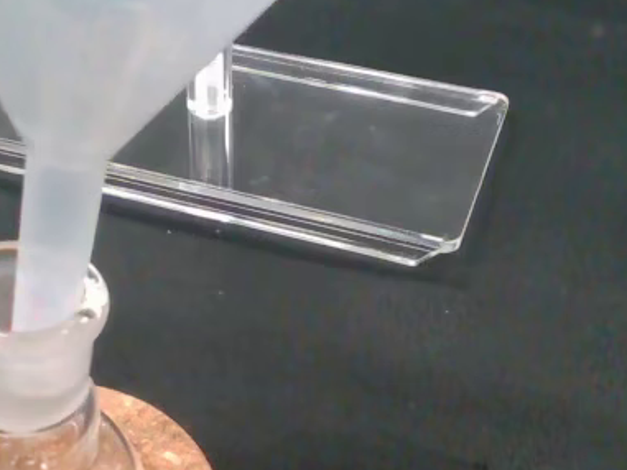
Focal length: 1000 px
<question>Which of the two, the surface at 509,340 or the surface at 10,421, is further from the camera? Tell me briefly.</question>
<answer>The surface at 509,340.</answer>
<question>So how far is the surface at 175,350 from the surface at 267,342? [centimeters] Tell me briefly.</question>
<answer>~2.6 cm</answer>
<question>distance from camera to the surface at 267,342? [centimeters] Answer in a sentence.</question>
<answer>The surface at 267,342 sits about 27.8 cm away.</answer>
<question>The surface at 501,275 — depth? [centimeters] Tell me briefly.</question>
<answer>Approximately 30.6 cm.</answer>
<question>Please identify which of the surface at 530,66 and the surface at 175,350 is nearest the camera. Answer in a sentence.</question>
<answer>The surface at 175,350 is closer to the camera.</answer>
